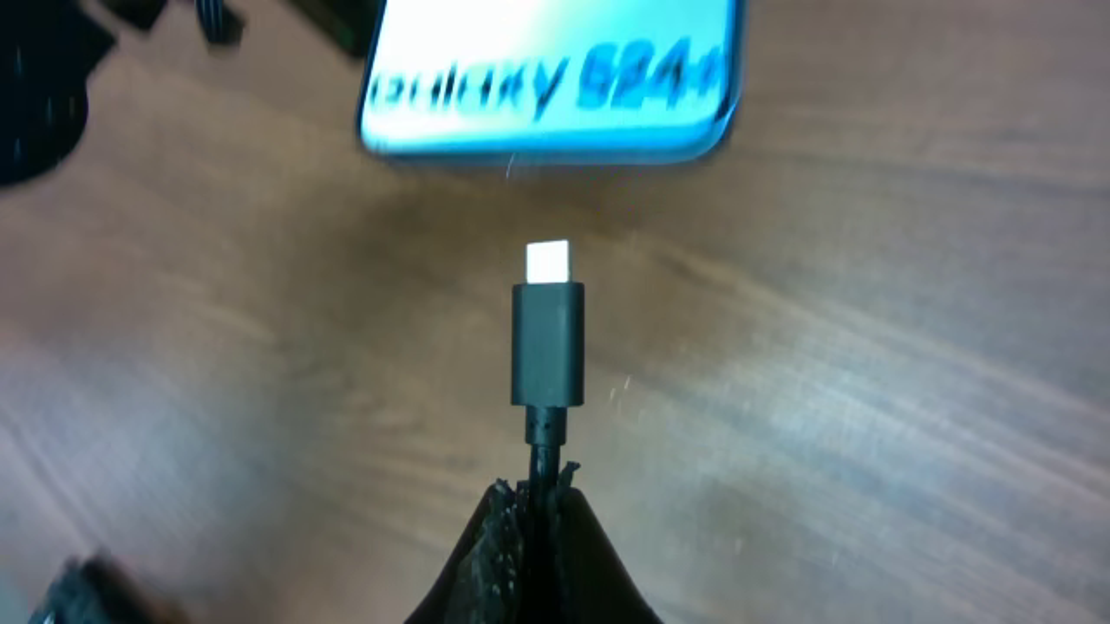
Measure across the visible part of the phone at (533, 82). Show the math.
Actual size ≈ 7.2 cm
Edges: (365, 82), (741, 82)
Apparent size = 741 − 365 = 376 px
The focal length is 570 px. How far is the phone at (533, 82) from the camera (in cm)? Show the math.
Distance = focal length × actual size ÷ apparent size = 570 × 7.2 ÷ 376 = 10.9 cm
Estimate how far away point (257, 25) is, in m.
0.55
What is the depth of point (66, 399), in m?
0.48
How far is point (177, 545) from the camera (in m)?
0.39
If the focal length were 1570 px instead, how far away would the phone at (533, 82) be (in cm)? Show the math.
Distance = focal length × actual size ÷ apparent size = 1570 × 7.2 ÷ 376 = 30.1 cm
